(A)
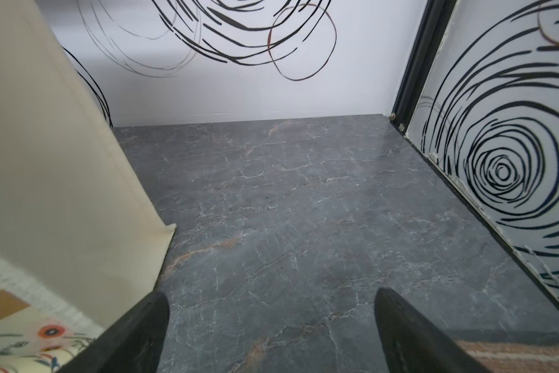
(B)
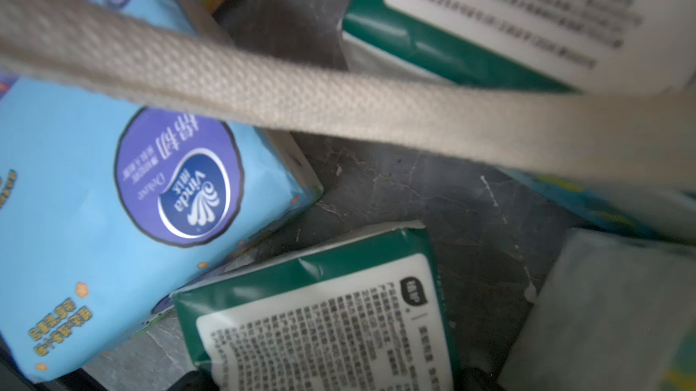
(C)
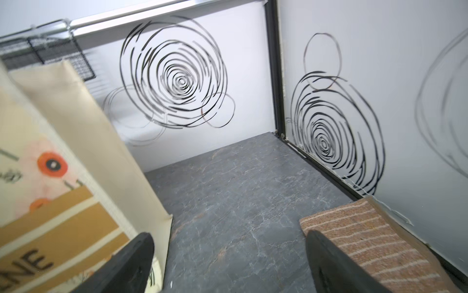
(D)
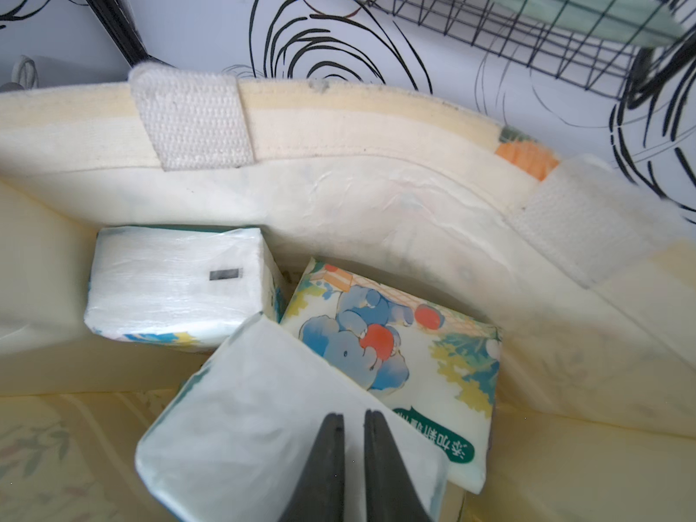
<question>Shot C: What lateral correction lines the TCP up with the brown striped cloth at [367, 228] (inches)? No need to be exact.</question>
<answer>right: 8</answer>
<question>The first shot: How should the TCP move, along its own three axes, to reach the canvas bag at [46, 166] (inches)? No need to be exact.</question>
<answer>left: 5, up: 1, forward: 2</answer>
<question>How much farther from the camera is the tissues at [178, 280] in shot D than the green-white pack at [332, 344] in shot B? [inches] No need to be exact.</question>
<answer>3</answer>
